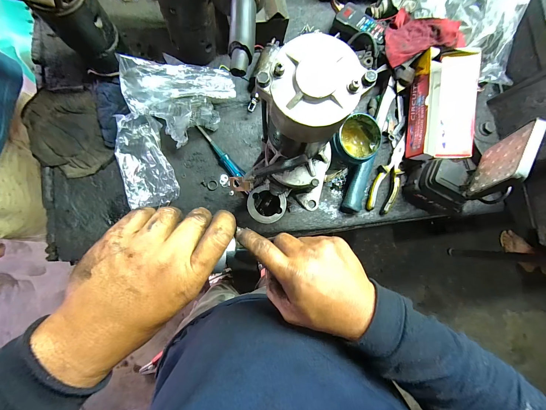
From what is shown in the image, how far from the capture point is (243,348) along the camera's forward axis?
242mm

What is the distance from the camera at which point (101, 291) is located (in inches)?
6.79

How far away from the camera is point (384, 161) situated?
54.9 cm

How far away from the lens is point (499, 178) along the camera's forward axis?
34.8cm

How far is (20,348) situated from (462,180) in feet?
2.005

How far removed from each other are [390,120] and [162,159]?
1.613 feet

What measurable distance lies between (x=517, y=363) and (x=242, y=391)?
1973 millimetres

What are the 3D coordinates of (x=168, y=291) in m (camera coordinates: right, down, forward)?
(-0.080, 0.066, 0.183)

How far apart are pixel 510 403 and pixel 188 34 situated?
64.9 centimetres

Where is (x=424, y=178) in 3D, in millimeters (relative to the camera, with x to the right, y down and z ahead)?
(303, -53, 483)

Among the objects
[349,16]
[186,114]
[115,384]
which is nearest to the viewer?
[186,114]

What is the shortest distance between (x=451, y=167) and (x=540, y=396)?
0.350 m

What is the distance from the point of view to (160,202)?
1.569 ft

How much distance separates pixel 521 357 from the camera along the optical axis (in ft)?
4.513

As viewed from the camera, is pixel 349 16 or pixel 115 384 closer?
pixel 349 16

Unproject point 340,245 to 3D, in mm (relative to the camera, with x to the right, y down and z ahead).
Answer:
(73, 44, 258)

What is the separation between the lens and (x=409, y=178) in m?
0.538

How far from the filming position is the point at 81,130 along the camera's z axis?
461 mm

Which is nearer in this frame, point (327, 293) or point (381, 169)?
point (327, 293)

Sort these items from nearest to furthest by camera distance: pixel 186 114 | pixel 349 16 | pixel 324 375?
1. pixel 324 375
2. pixel 186 114
3. pixel 349 16

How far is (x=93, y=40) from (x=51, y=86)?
6.45 inches

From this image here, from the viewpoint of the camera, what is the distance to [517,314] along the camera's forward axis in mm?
1426

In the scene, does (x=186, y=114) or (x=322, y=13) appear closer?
(x=186, y=114)
